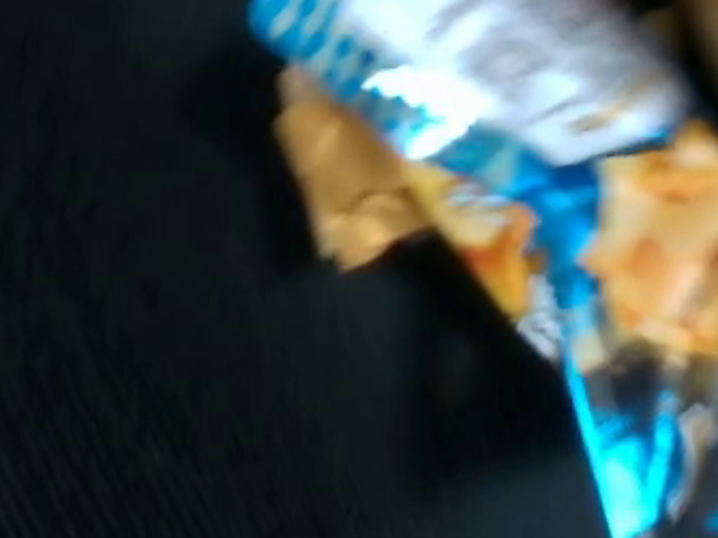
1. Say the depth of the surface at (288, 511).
About 41.9 centimetres
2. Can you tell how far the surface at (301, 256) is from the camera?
About 42.3 centimetres
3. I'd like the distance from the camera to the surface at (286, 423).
About 41.9 centimetres
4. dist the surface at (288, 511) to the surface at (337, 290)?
About 7.4 centimetres
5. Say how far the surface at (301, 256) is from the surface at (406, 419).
About 6.6 centimetres
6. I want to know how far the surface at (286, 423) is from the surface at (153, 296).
About 6.0 centimetres
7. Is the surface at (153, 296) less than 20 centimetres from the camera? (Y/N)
N
